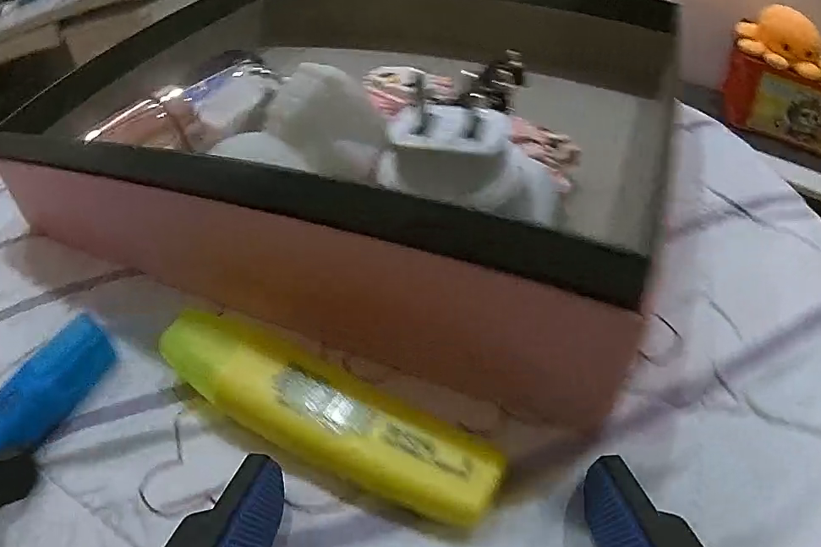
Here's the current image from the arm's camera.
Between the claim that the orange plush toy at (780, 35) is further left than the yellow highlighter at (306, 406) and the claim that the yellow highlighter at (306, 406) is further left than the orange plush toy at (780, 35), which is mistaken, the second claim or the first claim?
The first claim
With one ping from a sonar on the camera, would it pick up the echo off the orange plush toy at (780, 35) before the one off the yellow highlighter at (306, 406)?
No
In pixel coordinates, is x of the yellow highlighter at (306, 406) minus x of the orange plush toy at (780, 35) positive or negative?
Negative
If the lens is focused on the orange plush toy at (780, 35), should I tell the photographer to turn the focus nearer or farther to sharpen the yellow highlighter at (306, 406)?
Nearer
